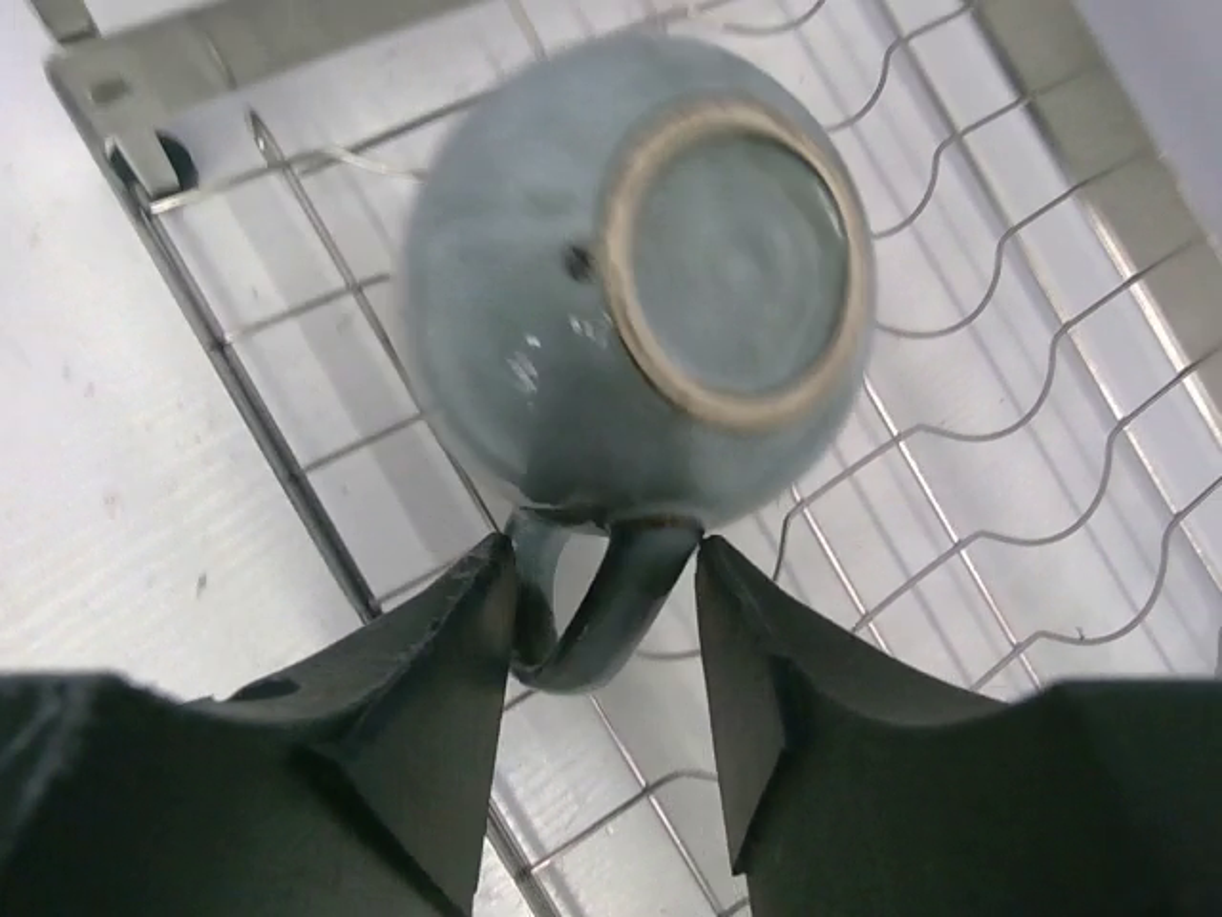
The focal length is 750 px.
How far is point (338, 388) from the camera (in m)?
0.234
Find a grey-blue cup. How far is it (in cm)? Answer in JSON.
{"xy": [638, 285], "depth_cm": 11.8}
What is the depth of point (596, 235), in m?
0.117
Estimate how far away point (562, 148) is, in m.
0.123
